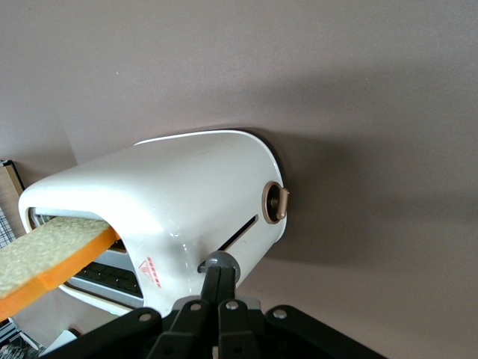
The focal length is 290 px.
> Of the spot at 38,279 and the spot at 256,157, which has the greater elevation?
the spot at 38,279
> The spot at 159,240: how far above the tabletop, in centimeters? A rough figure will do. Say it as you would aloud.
sixteen centimetres
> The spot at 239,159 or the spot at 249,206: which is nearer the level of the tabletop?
the spot at 239,159
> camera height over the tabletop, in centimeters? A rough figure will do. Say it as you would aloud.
twenty-six centimetres
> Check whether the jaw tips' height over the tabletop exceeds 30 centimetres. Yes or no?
no
